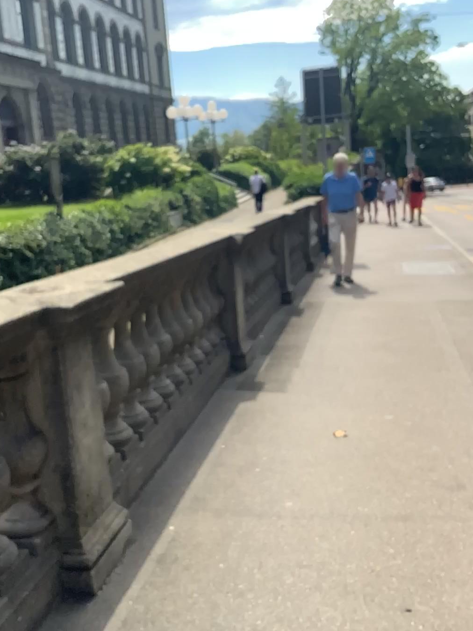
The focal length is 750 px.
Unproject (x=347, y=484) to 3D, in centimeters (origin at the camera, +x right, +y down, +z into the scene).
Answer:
(52, 79, 356)

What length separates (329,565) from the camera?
2837mm

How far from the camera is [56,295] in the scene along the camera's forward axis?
8.15 feet

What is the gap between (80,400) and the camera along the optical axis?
8.72 ft

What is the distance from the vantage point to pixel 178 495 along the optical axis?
343 centimetres

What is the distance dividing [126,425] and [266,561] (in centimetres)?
97

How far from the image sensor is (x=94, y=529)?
282cm

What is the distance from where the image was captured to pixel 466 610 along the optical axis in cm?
252

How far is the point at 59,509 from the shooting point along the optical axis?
2676 millimetres

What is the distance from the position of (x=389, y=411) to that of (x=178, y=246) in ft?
5.41

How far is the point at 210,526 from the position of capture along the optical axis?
314cm

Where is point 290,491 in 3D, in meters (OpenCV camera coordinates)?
(0.25, 0.81, 3.49)

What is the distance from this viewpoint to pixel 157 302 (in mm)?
4101

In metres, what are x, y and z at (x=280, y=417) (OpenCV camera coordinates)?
(0.26, 0.61, 4.53)
